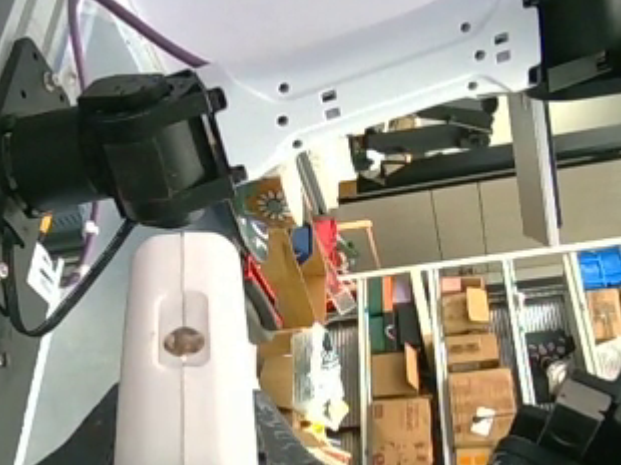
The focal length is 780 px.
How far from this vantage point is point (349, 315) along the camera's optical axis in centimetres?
399.2

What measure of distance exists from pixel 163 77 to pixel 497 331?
3.625m

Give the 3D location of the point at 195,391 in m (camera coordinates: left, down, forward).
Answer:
(0.014, 0.019, 0.090)

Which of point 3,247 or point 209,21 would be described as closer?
point 3,247

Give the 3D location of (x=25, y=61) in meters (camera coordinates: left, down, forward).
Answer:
(0.196, -0.118, 0.526)

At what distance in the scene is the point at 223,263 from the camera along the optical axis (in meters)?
0.109

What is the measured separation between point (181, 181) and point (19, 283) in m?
0.130

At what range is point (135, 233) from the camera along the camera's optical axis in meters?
0.683

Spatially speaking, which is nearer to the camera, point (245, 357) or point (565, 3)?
point (245, 357)

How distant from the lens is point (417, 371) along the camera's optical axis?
12.450 feet

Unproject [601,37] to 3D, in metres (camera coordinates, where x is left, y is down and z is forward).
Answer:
(-0.164, -0.110, 0.482)

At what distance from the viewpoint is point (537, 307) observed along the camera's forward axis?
3899 millimetres

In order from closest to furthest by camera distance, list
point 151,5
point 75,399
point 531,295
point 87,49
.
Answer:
point 75,399, point 87,49, point 151,5, point 531,295

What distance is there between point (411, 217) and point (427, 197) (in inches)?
5.54

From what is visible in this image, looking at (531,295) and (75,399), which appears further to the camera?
(531,295)

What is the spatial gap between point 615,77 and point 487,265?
11.848 ft

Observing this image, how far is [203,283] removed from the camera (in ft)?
0.343

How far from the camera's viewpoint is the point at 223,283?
0.106 meters

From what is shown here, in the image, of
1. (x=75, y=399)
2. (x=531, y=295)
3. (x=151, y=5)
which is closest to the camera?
(x=75, y=399)

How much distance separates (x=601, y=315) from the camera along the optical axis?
3.779 m

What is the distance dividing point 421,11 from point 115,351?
1.129 feet

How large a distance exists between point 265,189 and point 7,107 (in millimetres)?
458

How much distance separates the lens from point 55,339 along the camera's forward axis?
1.730ft
